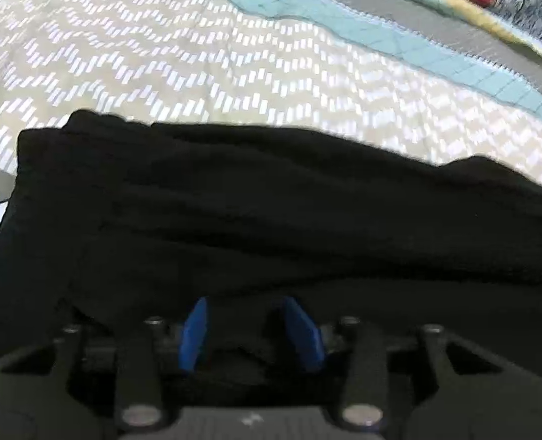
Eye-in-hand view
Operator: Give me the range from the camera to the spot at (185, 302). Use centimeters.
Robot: 14.0 cm
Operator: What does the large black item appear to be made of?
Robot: The large black item appears to be made of fabric.
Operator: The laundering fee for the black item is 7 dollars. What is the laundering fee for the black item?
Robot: The laundering fee for the black item is 7 dollars.
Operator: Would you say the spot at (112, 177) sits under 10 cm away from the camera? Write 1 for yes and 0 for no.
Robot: 0
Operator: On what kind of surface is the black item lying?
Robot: The black item is lying on a beige and white patterned cloth surface.
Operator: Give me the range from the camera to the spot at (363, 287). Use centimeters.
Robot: 18.2 cm
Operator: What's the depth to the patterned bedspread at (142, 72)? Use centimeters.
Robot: 25.1 cm
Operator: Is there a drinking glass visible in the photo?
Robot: No, there is no drinking glass visible in the photo.
